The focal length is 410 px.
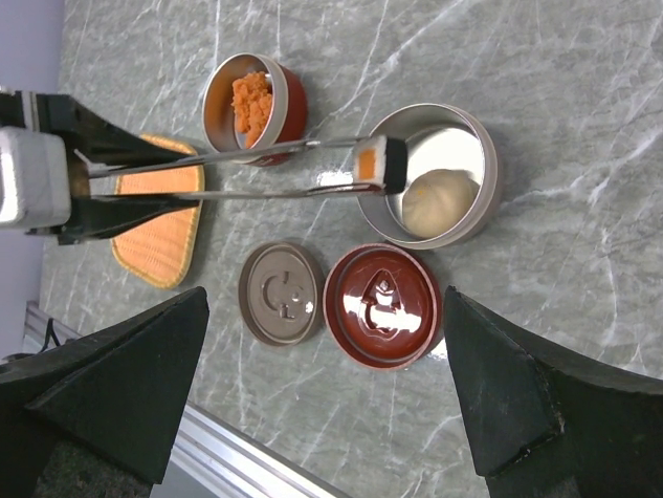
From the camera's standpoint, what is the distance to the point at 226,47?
52.6 centimetres

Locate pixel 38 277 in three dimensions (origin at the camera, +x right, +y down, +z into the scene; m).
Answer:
(-0.616, 0.059, 0.865)

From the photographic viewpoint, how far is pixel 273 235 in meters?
0.48

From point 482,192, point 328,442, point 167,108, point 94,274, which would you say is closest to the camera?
point 482,192

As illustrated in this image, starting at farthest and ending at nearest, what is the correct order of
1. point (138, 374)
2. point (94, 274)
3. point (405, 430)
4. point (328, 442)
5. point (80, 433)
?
point (94, 274) → point (328, 442) → point (405, 430) → point (138, 374) → point (80, 433)

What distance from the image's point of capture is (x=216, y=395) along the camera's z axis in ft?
1.74

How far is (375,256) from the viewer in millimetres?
390

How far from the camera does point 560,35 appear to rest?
31.1 cm

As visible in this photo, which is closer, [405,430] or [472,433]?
[472,433]

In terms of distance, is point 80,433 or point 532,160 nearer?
point 80,433

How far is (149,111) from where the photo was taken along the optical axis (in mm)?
623

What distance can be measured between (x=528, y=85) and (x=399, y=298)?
0.680 feet

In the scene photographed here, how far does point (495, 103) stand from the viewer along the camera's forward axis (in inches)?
13.31

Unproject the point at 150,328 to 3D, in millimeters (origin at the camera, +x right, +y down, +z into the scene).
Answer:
(-47, 20, 106)

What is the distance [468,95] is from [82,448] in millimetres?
361

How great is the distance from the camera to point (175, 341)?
0.399 ft

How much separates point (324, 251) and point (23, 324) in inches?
30.96

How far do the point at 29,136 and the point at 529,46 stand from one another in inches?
13.52

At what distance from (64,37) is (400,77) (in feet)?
2.43

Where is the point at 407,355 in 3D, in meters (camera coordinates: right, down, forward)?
(0.070, 0.097, 0.373)

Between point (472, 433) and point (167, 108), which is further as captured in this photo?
point (167, 108)

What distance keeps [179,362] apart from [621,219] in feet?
1.01

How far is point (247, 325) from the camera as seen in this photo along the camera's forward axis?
474mm
